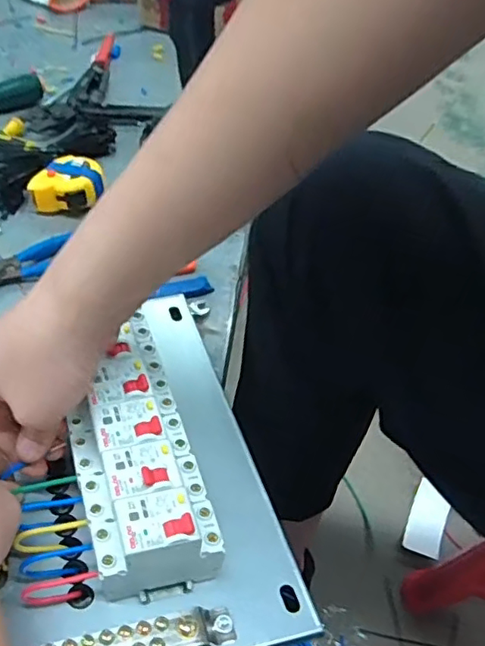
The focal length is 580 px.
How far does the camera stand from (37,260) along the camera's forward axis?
59.8cm

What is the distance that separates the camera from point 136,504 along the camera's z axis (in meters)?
0.32

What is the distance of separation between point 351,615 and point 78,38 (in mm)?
975

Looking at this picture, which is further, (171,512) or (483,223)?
(483,223)

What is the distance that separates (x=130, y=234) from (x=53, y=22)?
3.006 feet

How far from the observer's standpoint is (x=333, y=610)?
0.79 metres

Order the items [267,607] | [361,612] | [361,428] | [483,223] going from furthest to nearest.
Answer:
[361,612] > [361,428] > [483,223] > [267,607]

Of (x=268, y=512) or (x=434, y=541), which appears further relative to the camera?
(x=434, y=541)

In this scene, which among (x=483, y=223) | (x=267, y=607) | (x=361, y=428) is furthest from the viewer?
(x=361, y=428)

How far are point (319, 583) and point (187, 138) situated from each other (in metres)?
0.71

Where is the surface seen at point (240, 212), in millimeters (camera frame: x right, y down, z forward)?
(-3, -52, 331)

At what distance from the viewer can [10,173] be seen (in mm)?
685

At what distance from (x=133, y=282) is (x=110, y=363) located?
0.09 metres

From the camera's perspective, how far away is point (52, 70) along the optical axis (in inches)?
37.32

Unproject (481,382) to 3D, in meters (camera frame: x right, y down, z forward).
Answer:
(0.173, 0.050, 0.461)

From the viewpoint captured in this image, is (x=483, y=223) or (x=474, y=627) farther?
(x=474, y=627)

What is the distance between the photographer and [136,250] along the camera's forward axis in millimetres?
315

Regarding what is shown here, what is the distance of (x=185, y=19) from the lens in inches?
26.73

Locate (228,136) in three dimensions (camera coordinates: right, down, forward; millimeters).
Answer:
(-9, -81, 306)

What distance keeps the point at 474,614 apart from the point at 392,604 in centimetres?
11.6

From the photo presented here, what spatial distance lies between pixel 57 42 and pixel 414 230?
2.636ft

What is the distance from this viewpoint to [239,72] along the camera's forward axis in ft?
0.98

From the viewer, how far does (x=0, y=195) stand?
67.0 centimetres
